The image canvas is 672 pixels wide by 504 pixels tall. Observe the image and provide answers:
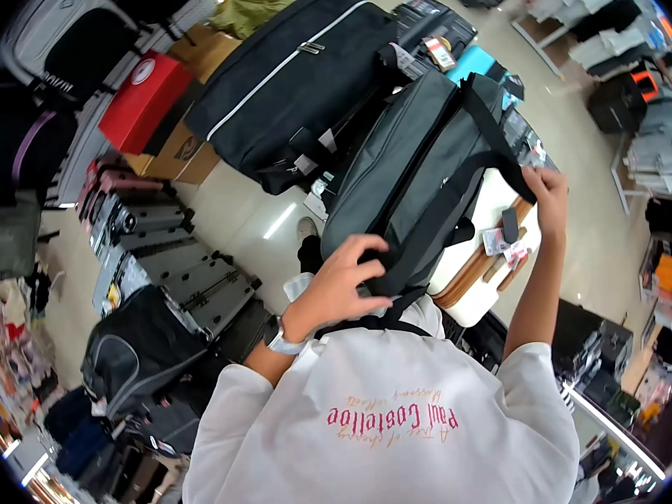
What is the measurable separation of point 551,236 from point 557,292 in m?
0.092

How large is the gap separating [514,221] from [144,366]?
41.27 inches

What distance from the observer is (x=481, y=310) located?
65.1 cm

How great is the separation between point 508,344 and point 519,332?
32mm

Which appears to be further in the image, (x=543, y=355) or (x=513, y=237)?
(x=513, y=237)

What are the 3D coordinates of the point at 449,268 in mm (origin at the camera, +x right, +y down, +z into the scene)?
(311, 46, 667)

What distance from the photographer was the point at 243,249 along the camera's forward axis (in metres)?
1.350

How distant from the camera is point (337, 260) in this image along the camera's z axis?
0.342m

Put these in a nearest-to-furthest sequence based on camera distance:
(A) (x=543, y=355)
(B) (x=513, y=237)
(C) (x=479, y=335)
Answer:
(A) (x=543, y=355) → (B) (x=513, y=237) → (C) (x=479, y=335)

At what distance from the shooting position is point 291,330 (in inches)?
13.62

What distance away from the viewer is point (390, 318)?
395 millimetres

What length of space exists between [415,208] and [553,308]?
0.286 meters

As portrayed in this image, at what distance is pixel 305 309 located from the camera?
348 mm

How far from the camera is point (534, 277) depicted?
0.319m

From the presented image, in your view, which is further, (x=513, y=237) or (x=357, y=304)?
(x=513, y=237)

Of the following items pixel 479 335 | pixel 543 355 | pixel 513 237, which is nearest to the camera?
pixel 543 355

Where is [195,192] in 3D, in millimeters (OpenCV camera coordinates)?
(-781, -325, 1262)

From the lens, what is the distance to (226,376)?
0.320 meters

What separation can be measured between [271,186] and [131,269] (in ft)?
1.982

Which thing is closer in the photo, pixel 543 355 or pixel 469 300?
pixel 543 355

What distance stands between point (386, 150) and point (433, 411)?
1.285ft

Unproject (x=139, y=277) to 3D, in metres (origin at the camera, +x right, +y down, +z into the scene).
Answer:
(-0.677, 0.091, 0.701)

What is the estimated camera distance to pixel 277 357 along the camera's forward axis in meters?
0.360
